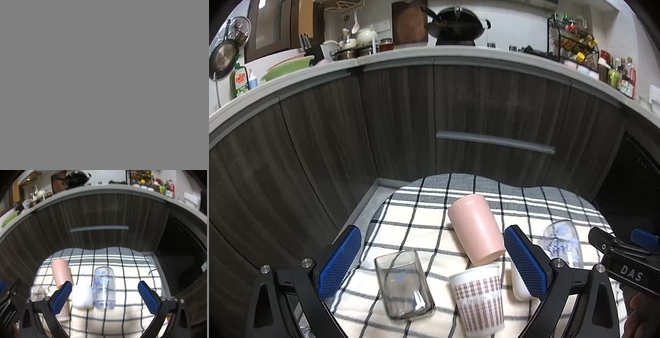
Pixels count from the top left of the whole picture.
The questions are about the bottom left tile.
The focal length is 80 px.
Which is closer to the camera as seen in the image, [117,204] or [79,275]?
[79,275]

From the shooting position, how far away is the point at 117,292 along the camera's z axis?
25.4 cm

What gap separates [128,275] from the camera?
0.977 feet

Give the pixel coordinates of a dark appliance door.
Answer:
[181, 247]

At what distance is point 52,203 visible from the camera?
1.585ft

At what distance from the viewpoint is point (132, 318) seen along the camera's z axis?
18.7cm

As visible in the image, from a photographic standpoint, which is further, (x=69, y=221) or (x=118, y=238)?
(x=118, y=238)

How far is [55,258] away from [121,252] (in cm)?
34.8

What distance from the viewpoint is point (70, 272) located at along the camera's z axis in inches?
12.49

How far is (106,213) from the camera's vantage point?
607mm

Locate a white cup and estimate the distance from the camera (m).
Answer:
(82, 296), 0.193 m

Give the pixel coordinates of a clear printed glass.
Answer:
[104,287]

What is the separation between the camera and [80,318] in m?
0.19

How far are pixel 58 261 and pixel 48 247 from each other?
850 millimetres

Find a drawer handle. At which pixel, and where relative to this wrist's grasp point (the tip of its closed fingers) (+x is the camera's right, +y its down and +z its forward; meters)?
[99, 229], offset (-0.054, -0.320, 0.593)

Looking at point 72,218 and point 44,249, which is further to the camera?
point 44,249

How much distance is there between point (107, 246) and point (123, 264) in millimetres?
573

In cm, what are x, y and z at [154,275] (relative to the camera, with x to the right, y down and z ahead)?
(21.1, 7.0, 28.6)

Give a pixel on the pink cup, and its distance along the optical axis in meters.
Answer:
(60, 272), 0.247 meters

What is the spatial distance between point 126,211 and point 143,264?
1.665ft

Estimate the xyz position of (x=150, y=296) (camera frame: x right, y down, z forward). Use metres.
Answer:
(0.051, 0.042, 0.072)

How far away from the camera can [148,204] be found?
501mm
